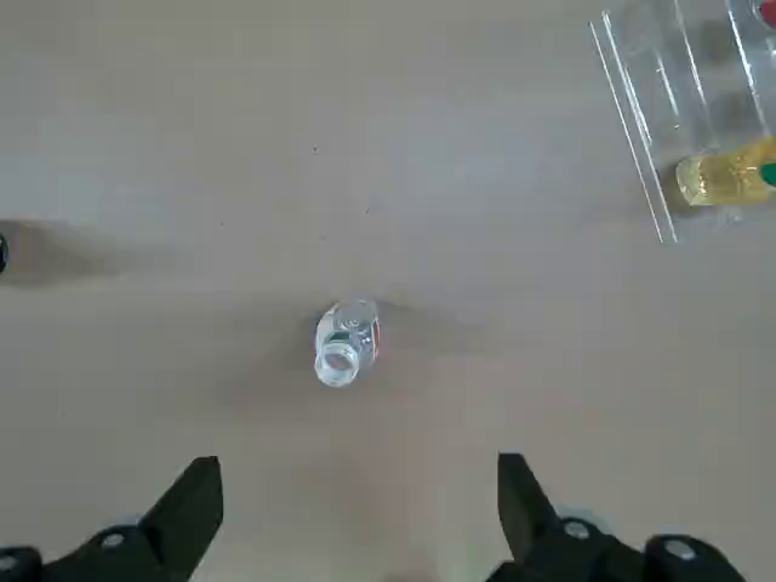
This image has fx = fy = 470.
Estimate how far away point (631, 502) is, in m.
0.652
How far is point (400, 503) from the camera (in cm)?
66.5
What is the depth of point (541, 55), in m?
0.568
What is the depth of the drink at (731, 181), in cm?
50.7
